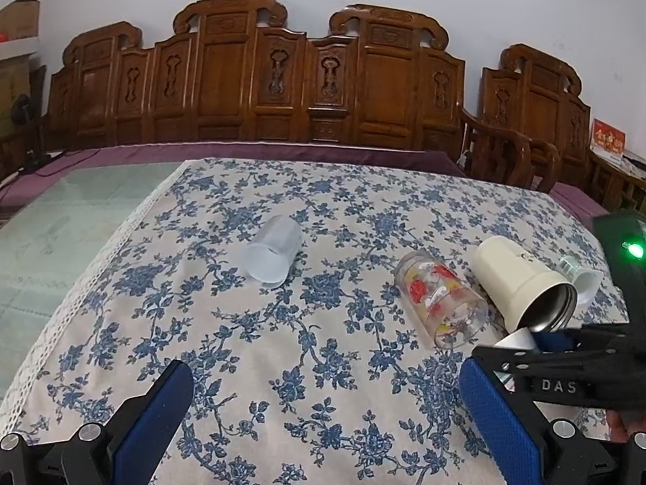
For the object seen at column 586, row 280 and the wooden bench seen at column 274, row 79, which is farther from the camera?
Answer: Out of the object seen at column 586, row 280 and the wooden bench seen at column 274, row 79, the one further from the camera is the wooden bench.
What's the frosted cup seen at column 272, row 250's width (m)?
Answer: For the frosted cup seen at column 272, row 250, the width is 0.052 metres.
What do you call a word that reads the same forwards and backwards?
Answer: A palindrome
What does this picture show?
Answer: Several cups lie on their sides on a table with a patterned cloth, with black and blue gripper jaws in front and carved wooden seating behind.
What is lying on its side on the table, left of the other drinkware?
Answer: A translucent, frosted-looking cup
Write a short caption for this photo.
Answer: Grippers reach over a table scattered with tipped-over cups.
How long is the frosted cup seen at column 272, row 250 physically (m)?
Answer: A ruler laid along the frosted cup seen at column 272, row 250 would read about 0.088 metres.
